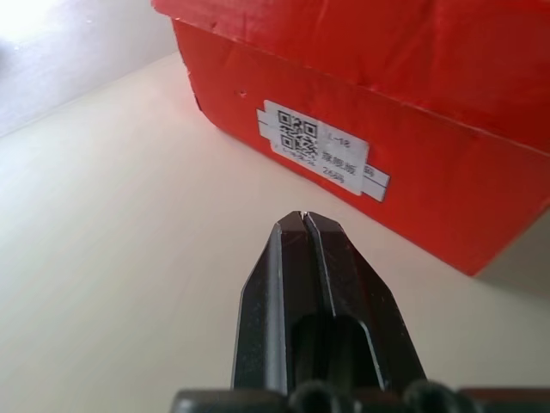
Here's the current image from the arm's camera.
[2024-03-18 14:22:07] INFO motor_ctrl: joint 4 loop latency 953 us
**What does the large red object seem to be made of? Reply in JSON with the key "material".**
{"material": "cardboard"}

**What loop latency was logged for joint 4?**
953 us

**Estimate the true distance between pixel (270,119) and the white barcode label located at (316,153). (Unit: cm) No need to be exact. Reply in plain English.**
It's about 2 cm.

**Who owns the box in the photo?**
I can't tell from the photo who owns it.

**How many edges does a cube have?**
A cube has 12 edges.

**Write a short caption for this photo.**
Gripper facing a red box

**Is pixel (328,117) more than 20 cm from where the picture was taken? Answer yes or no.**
no

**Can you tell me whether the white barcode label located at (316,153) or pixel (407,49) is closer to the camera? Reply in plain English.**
I'd say pixel (407,49).

